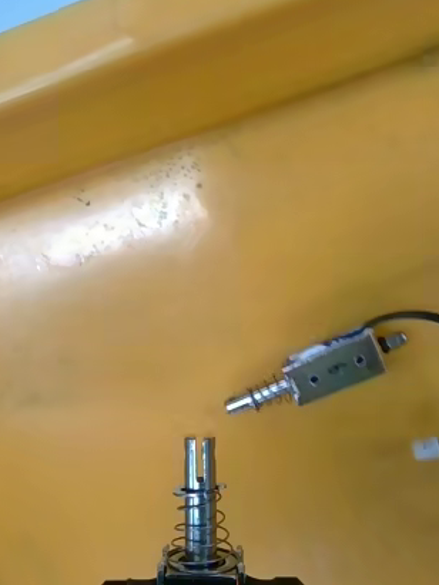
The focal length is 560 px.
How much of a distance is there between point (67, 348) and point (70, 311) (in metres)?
0.013

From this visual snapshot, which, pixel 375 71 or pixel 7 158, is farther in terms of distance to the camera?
pixel 375 71

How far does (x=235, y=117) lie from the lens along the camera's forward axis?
0.180 m

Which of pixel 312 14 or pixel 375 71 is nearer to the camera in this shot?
pixel 312 14

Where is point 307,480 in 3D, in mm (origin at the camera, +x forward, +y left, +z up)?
(190, -30, -65)

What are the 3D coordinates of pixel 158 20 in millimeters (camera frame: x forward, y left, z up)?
(118, 12, 55)

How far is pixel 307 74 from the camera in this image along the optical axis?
6.39 inches

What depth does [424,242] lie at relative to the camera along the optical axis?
0.591 ft

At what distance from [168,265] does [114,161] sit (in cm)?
3.8

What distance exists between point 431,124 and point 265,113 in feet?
0.167

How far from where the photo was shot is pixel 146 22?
11.8cm

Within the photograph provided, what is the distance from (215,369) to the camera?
0.190 meters

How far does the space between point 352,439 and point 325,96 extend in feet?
0.366

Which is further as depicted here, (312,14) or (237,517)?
(237,517)

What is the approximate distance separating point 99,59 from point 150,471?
5.33 inches

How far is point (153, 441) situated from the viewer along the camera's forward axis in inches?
7.64

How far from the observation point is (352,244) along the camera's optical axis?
18.2 cm

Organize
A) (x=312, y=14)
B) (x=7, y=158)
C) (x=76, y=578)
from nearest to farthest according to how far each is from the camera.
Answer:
(x=312, y=14) → (x=7, y=158) → (x=76, y=578)

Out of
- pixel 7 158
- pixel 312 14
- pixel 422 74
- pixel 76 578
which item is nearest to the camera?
pixel 312 14

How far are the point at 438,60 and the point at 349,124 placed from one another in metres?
0.031

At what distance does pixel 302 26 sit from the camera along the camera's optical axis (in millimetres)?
130

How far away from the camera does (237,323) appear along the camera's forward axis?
18.8cm

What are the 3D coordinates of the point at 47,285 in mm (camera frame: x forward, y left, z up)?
(193, 59, 2)
